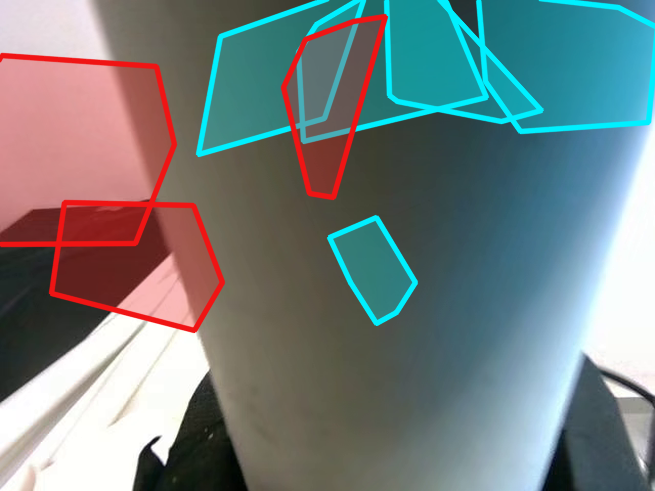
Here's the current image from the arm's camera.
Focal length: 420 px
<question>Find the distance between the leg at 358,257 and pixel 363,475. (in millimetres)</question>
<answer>35 mm.</answer>
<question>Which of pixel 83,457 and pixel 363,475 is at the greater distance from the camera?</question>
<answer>Pixel 83,457.</answer>
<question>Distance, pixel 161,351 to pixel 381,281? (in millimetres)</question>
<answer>373 mm.</answer>
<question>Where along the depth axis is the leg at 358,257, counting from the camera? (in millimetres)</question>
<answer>46 mm.</answer>
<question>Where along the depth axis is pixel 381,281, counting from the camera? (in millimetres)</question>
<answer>47 mm.</answer>
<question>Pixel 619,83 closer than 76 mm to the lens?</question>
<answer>Yes.</answer>
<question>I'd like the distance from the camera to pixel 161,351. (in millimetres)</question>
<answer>374 mm.</answer>
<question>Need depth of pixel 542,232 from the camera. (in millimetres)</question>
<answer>47 mm.</answer>
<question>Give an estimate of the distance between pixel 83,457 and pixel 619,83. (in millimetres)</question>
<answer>372 mm.</answer>
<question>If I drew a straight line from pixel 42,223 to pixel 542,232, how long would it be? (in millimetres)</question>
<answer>977 mm.</answer>
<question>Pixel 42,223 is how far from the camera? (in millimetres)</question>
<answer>822 mm.</answer>
